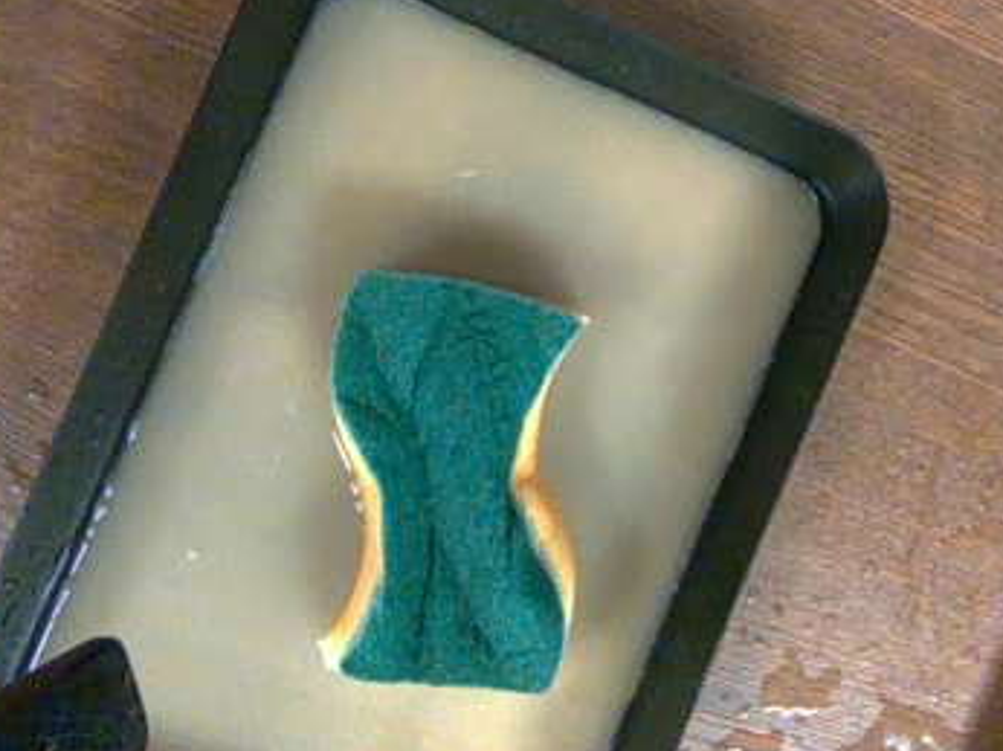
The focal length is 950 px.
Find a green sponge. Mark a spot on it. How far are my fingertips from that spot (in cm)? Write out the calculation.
Where the fingertips would meet: at (604, 686), depth ≈ 9.5 cm
Green sponge: at (450, 349), depth ≈ 26.4 cm
Ahead = object depth - fingertip depth = 26.4 - 9.5 = 16.9 cm
Right of the fingertips ≈ -4.5 cm
Down from the fingertips ≈ -3.5 cm
Distance = √(ahead² + right² + down²) = √(16.9² + (-4.5)² + (-3.5)²) = 17.8 cm
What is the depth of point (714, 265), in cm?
30.5
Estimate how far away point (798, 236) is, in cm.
30.8
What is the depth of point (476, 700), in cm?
29.5
